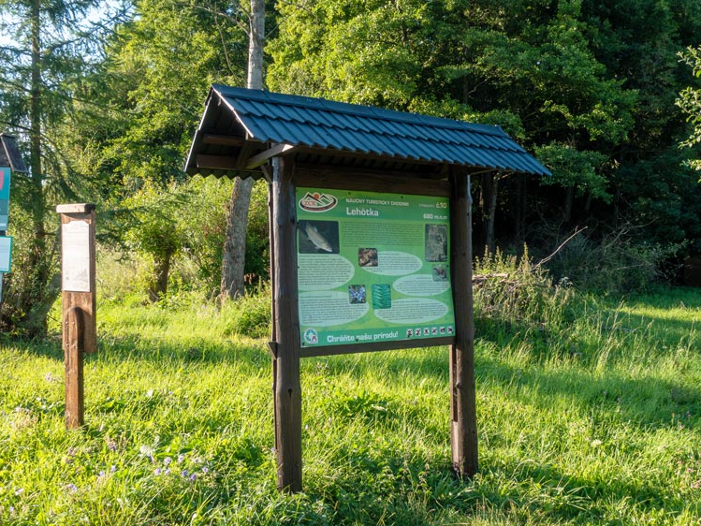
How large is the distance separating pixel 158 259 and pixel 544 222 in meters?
12.5

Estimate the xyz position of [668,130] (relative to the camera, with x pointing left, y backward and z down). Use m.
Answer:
(-11.40, -20.59, -4.75)

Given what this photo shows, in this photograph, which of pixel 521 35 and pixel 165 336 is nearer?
pixel 165 336

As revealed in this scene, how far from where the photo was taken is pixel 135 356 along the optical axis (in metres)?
6.96

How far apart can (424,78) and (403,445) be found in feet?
52.1

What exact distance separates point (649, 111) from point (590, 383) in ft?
53.0

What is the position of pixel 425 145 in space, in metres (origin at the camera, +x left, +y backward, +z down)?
(-0.53, -4.05, -0.83)

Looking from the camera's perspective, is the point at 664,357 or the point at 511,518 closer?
the point at 511,518

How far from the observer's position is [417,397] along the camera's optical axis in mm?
5598

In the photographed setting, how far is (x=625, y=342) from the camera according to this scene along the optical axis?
8535 millimetres

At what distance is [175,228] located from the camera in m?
13.8

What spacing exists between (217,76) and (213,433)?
18.0 m

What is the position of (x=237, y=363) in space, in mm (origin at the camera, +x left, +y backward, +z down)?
(1312, -6647, 1165)

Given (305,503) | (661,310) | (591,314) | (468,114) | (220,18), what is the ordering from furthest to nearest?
(220,18), (468,114), (661,310), (591,314), (305,503)

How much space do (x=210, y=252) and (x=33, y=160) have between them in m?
5.12

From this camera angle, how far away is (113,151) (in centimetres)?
1843

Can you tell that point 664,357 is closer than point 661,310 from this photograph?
Yes

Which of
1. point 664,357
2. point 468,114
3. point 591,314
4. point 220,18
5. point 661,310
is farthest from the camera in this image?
point 220,18

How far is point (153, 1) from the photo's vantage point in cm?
1439

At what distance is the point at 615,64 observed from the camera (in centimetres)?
1924

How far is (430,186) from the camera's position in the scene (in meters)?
4.33

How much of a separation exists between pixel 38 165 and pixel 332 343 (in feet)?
22.2

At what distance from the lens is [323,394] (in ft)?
18.2
